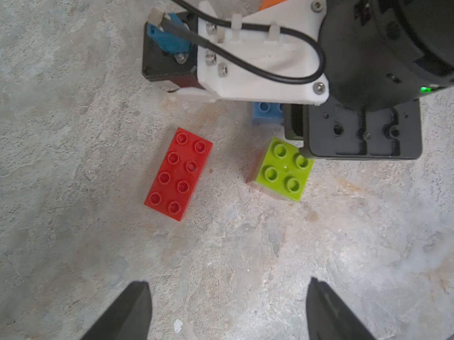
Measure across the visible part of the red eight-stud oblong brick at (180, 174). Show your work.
Real span ~ 3.1 cm
Edge pixels: (160, 165), (197, 182)
Span in pixels = sqrt((197 - 160)**2 + (182 - 165)**2) = 41 px
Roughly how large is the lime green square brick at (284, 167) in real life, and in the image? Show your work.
Real span ~ 3.7 cm
Edge pixels: (272, 195), (295, 147)
Span in pixels = sqrt((295 - 272)**2 + (195 - 147)**2) = 53 px
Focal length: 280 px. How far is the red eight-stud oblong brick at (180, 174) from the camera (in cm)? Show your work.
Distance from the camera = focal length * real span / span in pixels = 280 * 3.1 / 41 = 21.2 cm
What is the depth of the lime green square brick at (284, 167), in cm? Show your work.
Distance from the camera = focal length * real span / span in pixels = 280 * 3.7 / 53 = 19.5 cm
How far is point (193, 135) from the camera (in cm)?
22.1
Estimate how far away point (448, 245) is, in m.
0.235
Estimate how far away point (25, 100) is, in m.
0.236
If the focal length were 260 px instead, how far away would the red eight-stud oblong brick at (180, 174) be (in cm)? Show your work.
Distance from the camera = focal length * real span / span in pixels = 260 * 3.1 / 41 = 19.7 cm
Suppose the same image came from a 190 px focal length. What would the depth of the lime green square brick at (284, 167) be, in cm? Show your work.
Distance from the camera = focal length * real span / span in pixels = 190 * 3.7 / 53 = 13.3 cm
